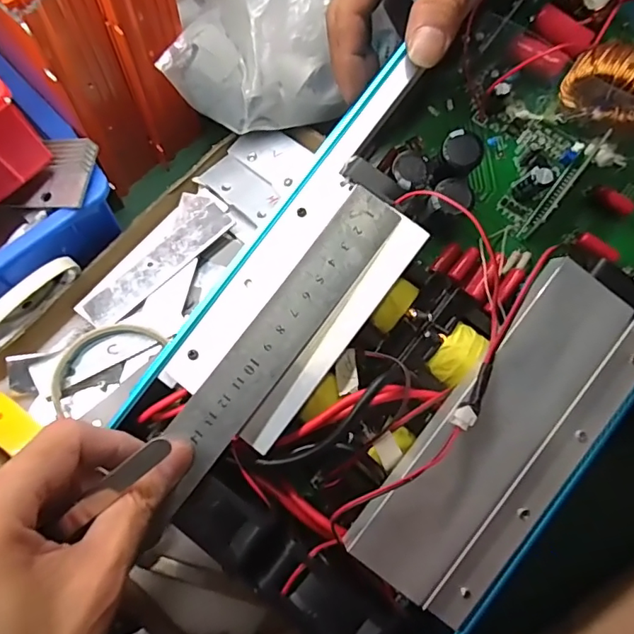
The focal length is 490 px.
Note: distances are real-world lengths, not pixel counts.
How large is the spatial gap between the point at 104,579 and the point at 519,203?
278 mm

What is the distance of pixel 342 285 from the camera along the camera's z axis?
0.763 ft

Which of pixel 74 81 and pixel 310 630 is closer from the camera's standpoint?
pixel 310 630

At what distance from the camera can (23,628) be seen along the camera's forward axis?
0.146 meters

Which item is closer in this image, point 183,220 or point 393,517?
point 393,517

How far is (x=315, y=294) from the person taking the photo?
230mm

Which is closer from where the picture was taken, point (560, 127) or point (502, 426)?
point (502, 426)

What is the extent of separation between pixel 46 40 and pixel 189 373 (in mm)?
194

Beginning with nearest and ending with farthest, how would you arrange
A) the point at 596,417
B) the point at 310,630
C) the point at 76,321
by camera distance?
1. the point at 310,630
2. the point at 596,417
3. the point at 76,321

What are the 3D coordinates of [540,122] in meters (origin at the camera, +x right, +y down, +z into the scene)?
(0.130, -0.115, 0.298)

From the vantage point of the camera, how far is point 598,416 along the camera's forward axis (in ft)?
0.799

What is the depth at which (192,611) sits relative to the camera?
271 mm

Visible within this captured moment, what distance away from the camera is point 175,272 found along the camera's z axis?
0.336m

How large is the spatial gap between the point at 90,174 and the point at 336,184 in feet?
0.508

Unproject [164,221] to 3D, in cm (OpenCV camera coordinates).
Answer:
(-11.3, -7.1, 35.1)

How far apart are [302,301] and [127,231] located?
174 mm

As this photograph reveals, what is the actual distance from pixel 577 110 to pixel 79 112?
298 mm

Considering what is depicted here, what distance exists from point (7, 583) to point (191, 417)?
0.091 meters

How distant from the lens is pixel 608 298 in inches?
9.39

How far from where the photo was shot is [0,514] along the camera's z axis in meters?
0.153

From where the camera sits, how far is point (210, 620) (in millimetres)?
273

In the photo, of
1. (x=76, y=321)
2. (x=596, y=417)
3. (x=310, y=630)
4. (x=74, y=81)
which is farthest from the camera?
(x=76, y=321)

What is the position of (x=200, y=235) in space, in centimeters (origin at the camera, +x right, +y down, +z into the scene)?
(-8.4, -5.9, 34.5)
